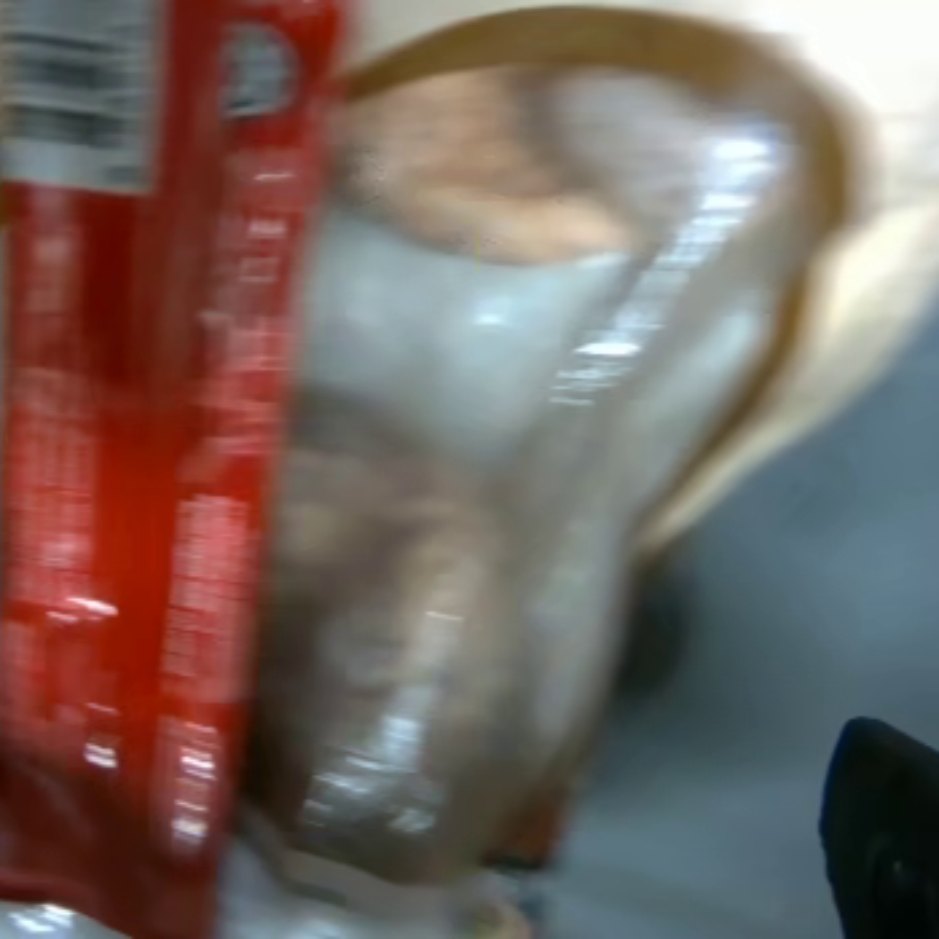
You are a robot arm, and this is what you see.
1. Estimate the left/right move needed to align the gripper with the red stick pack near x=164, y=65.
left: 15 millimeters
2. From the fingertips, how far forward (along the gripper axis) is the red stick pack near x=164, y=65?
11 millimeters
